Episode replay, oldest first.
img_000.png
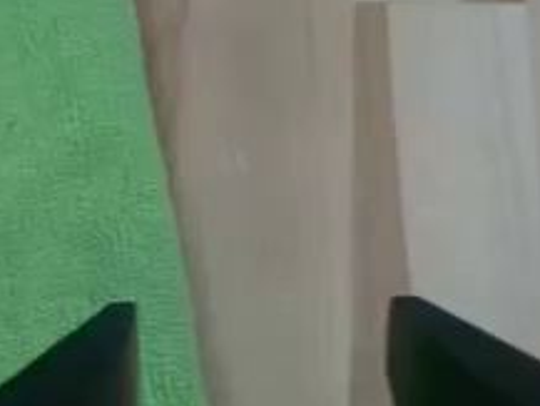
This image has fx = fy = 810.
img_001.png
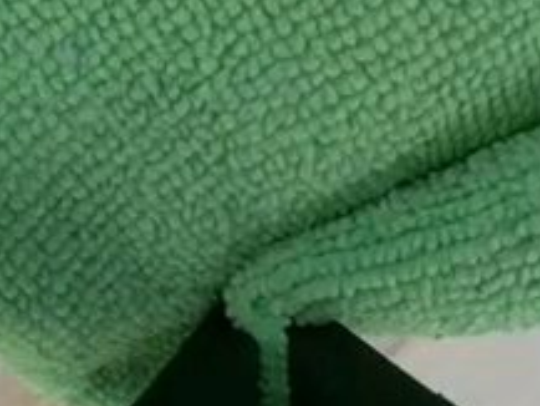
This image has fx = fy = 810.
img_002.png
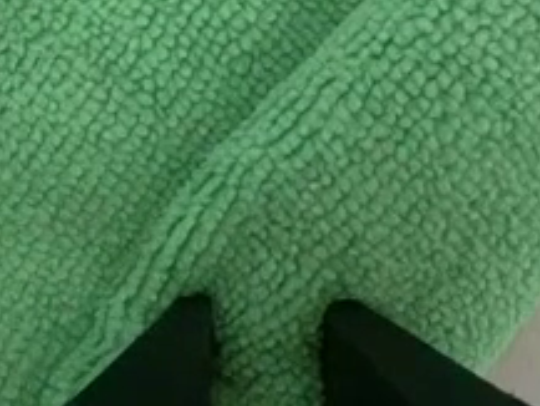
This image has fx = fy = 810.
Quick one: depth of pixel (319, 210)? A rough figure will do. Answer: Approximately 4 inches.
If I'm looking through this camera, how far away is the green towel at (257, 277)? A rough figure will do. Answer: Estimated at 4 inches.
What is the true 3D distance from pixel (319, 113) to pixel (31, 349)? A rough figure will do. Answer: It comes to 2 inches.
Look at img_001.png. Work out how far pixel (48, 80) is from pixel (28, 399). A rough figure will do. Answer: Best guess: 2 inches.
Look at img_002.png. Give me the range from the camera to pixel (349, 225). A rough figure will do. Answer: 4 inches.
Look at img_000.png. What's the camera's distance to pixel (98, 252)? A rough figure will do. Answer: Its depth is about 7 inches.
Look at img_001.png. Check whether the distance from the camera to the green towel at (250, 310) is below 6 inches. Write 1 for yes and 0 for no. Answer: 1
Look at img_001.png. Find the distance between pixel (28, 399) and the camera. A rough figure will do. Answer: Somewhere near 4 inches.
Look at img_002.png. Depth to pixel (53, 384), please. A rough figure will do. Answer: It's 4 inches away.
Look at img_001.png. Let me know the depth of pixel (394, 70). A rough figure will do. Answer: Somewhere near 4 inches.
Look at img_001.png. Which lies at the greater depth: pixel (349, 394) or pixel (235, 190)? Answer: Probably pixel (235, 190).
